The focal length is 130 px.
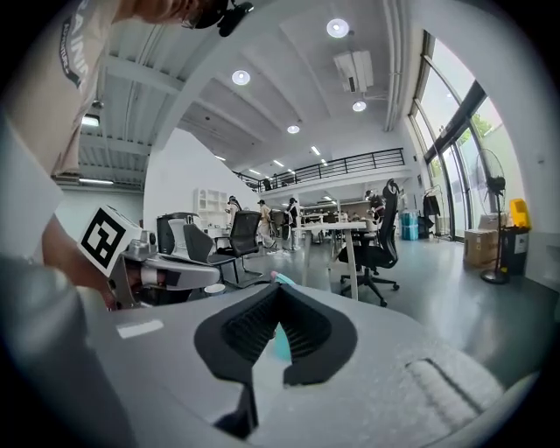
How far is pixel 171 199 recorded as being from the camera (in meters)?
2.444

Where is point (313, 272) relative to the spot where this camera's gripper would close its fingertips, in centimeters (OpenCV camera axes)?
(53.4, 74.6, 185.9)

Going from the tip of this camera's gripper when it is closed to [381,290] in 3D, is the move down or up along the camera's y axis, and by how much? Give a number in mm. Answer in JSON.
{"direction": "down", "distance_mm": 692}

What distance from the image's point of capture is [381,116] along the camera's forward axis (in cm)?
395.4

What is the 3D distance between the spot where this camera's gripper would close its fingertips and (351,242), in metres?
0.971

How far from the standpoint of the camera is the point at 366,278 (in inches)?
45.72

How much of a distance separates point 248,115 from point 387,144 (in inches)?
239.31

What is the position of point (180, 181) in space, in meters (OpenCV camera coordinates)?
(-2.387, -0.957, 2.715)

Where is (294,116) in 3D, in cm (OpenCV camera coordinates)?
(66.4, -474.5, 513.6)

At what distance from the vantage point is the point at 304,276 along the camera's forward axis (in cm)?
113.7

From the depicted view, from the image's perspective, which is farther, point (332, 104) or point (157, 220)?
point (332, 104)

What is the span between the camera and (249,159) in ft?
24.661

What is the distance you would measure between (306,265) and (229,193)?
3804 mm

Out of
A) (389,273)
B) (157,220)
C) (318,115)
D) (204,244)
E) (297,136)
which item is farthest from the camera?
(297,136)

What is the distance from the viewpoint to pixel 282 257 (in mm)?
3029

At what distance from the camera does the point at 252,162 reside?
7507mm

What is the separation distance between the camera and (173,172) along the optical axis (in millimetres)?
2474

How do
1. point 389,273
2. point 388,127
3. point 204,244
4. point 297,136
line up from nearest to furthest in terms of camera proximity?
1. point 204,244
2. point 389,273
3. point 388,127
4. point 297,136

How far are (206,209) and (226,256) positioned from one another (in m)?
2.415

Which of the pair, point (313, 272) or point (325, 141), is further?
point (325, 141)

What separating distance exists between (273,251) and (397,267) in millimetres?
2953

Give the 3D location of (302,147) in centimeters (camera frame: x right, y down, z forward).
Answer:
(113.9, -374.1, 620.6)

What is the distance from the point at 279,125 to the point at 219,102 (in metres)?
2.906

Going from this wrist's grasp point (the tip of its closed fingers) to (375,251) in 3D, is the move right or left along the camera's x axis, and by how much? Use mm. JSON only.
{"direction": "right", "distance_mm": 923}

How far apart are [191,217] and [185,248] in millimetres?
816

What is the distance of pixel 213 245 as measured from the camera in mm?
1162

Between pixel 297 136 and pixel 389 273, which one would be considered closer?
pixel 389 273
